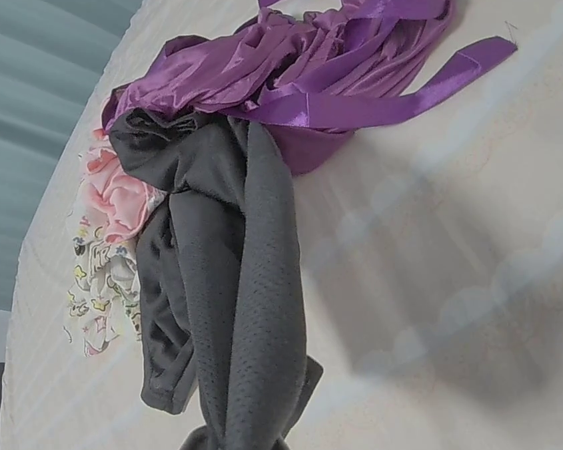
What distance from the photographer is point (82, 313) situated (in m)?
0.41

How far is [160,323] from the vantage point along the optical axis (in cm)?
28.1

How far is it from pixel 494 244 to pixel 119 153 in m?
0.27

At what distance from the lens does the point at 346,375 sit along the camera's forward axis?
0.595 feet

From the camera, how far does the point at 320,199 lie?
23.2cm

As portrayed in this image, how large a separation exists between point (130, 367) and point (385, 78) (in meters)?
0.37

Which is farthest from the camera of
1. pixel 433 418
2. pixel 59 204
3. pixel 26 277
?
pixel 26 277

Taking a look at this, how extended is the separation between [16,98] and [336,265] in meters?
1.70

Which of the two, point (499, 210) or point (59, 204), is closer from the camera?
point (499, 210)

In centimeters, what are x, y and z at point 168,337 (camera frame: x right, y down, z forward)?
(-9.7, 9.8, 27.8)

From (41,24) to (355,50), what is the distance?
1494mm

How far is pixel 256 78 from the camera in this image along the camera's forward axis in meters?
0.23

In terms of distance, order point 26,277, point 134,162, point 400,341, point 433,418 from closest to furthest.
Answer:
point 433,418, point 400,341, point 134,162, point 26,277

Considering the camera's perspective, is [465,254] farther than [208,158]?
No

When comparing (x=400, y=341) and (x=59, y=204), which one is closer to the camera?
(x=400, y=341)

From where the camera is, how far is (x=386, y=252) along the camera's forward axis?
18.8 cm

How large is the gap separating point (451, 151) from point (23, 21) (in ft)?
5.22

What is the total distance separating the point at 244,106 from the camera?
0.781ft

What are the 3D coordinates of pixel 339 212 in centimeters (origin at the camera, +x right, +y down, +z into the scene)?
(3.6, -0.8, 21.8)

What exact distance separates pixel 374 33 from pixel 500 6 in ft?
0.26

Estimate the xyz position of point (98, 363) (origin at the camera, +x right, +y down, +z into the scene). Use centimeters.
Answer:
(-24.5, 19.0, 40.5)

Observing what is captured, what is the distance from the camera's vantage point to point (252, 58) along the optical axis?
233 millimetres

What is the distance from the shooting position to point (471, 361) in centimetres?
14.1
